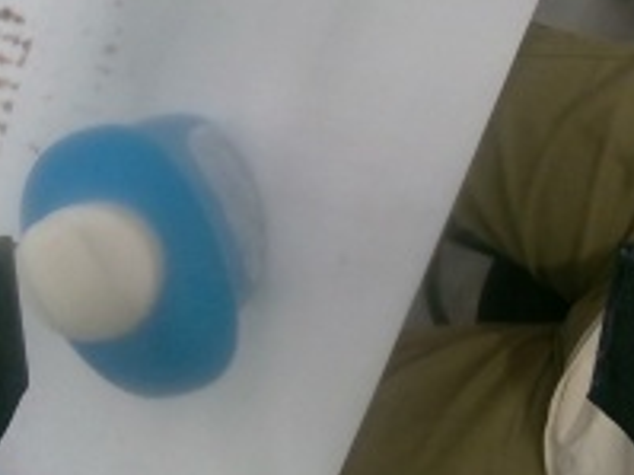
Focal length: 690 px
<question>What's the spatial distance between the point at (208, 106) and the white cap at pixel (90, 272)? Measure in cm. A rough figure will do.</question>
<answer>20 cm</answer>
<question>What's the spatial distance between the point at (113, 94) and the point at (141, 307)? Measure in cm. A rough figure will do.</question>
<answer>20 cm</answer>
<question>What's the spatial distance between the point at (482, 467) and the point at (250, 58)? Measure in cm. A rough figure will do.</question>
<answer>33 cm</answer>
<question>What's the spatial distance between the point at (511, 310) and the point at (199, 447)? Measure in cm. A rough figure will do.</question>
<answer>32 cm</answer>
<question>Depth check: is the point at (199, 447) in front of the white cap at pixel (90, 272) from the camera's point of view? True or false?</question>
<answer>false</answer>
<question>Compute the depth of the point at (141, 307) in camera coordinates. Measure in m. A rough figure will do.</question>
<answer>0.16 m</answer>
